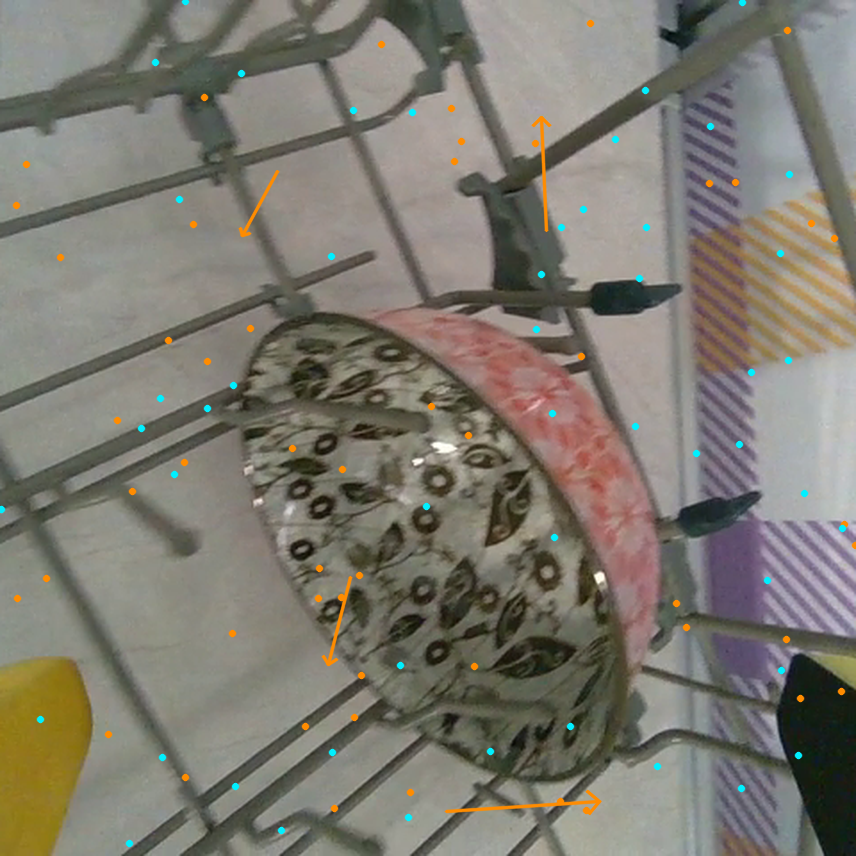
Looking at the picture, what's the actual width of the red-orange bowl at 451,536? roughly 3.9 inches
